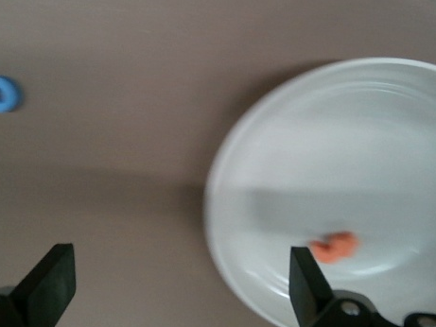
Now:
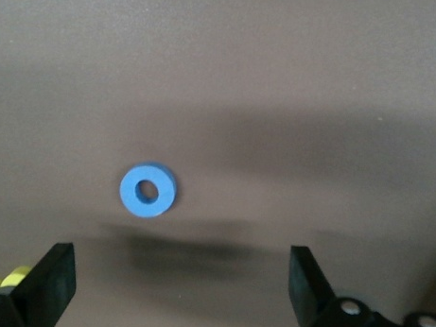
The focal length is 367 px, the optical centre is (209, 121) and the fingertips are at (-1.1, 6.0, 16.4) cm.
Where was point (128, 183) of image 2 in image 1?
out of view
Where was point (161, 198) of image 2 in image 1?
[8, 100]
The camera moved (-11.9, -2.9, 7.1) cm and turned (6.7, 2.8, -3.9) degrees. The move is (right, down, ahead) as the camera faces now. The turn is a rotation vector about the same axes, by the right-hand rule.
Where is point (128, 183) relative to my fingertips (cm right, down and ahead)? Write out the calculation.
In image 1: out of view, so can't triangulate
Estimated depth ~ 16.7 cm
Right of the camera = (x - centre x) * depth / focal length = (128 - 209) * 16.7 / 367 = -3.7 cm
Down from the camera = (y - centre y) * depth / focal length = (183 - 121) * 16.7 / 367 = 2.8 cm
From the fingertips = (right, down, depth) - fingertips = (-3.7, 2.8, 16.7) - (-1.1, 6.0, 16.4) = (-2.6, -3.2, 0.3) cm
Would the fingertips close on that exact spot? no
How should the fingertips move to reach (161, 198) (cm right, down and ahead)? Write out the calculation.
In image 1: (8, 100)
Lens distortion: small
Without the rotation = (8, 100) rotated by (-6.7, -2.8, 3.9) degrees = (-15, 128)
Shift in x = -15 - 161 = -176 px
Pixels from centre = -15 - 209 = -224 px
Depth = (focal length * move right - pixels from centre * move ahead) / shift = (367 * (-11.9) - (-224) * 7.1) / (-176) = (-4367.3 - (-1590.4)) / (-176) = -2776.9 / (-176) = 15.8 cm
Right of the camera = (x - centre x) * depth / focal length = (161 - 209) * 15.8 / 367 = -2.1 cm
Down from the camera = (y - centre y) * depth / focal length = (198 - 121) * 15.8 / 367 = 3.3 cm
From the fingertips = (right, down, depth) - fingertips = (-2.1, 3.3, 15.8) - (-1.1, 6.0, 16.4) = (-1.0, -2.7, -0.6) cm
Would the fingertips close on that exact spot? no
